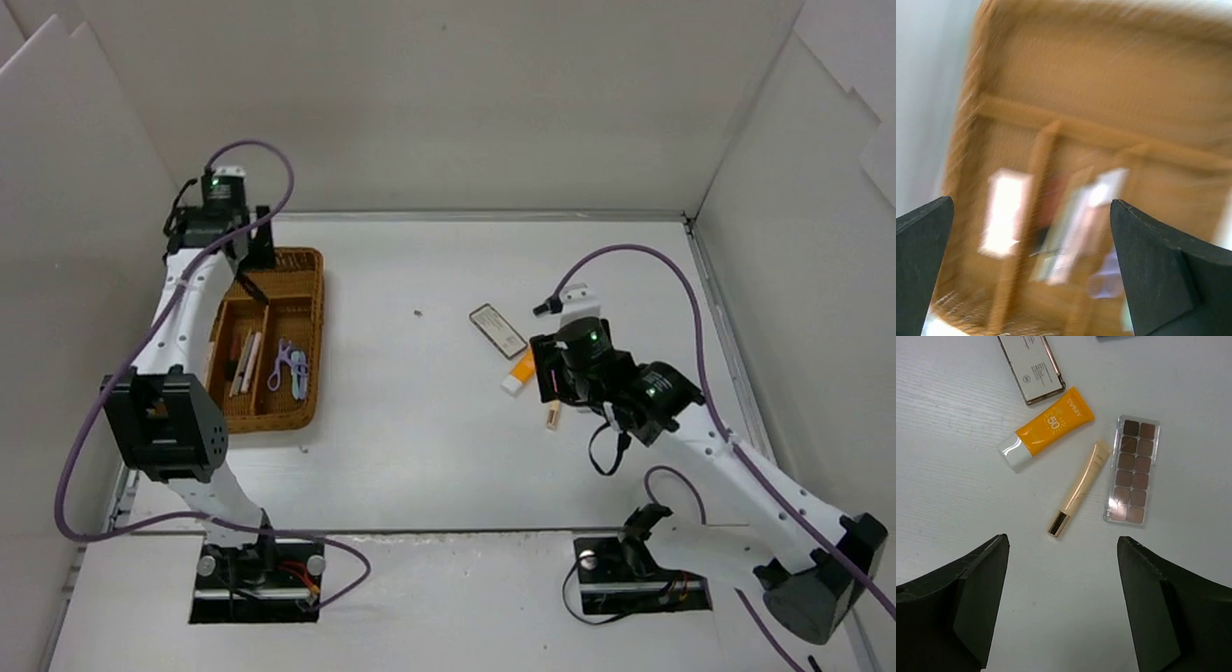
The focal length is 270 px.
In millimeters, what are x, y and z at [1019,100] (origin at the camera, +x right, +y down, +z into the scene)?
(-56, -85, 341)

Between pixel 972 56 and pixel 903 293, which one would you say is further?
pixel 972 56

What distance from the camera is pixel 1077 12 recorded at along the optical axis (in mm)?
309

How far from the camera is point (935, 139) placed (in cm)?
35.3

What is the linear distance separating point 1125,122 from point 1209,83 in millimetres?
94

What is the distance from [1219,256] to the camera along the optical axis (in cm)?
7.6

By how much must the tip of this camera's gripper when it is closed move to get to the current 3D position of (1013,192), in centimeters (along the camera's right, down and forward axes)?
(-4.8, 1.3, 20.5)

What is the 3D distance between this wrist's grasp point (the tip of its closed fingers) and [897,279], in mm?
74

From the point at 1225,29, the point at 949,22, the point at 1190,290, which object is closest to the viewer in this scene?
the point at 1190,290

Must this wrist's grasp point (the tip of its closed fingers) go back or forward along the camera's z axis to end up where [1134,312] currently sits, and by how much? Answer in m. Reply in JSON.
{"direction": "back", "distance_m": 0.035}

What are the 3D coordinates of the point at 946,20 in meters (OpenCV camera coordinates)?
(-0.147, -0.185, 0.332)

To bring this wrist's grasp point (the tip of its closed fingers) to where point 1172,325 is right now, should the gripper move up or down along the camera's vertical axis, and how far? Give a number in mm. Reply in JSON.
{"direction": "down", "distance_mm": 27}

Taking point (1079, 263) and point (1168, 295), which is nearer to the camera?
point (1168, 295)

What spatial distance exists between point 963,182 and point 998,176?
0.048 meters

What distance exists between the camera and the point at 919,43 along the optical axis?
327mm

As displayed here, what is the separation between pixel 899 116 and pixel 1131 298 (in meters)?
0.346

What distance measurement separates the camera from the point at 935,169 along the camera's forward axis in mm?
360

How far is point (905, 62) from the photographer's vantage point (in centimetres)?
32.4

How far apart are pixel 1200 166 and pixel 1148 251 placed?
248 millimetres

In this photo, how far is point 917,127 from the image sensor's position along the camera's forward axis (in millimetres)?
345

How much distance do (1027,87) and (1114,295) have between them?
10.82 inches

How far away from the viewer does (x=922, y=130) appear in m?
0.348

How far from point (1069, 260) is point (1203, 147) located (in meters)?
0.204

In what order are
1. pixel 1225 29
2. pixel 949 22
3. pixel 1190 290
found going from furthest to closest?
pixel 949 22 > pixel 1225 29 > pixel 1190 290

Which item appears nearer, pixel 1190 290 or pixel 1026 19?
pixel 1190 290

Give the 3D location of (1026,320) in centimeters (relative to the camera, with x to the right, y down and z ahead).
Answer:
(-5.0, 20.4, 35.6)

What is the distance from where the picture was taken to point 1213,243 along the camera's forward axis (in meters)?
0.315
